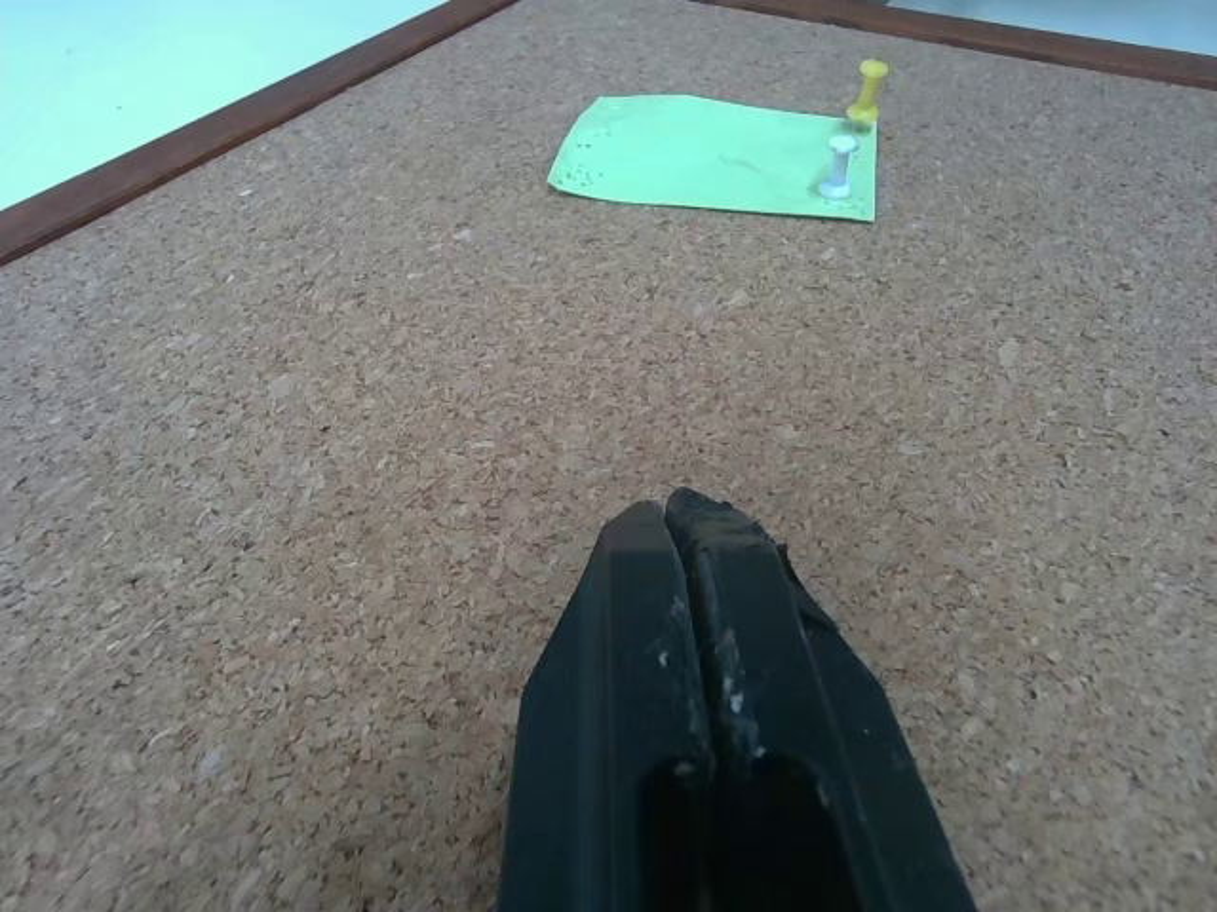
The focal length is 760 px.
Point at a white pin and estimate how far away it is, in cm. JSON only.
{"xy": [837, 164], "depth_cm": 16.8}
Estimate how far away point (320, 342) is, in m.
0.140
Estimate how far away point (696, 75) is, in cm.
21.1
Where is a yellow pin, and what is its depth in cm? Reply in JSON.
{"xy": [869, 86], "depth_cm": 18.5}
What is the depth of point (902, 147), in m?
0.184
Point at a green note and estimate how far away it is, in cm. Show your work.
Pixel: (714, 154)
Endpoints: (566, 141), (875, 166)
Apparent size = sqrt((875 - 566)**2 + (166 - 141)**2) = 310 px
True size ~ 7.5 cm
Depth = focal length * true size / apparent size = 760 * 7.5 / 310 = 18.4 cm
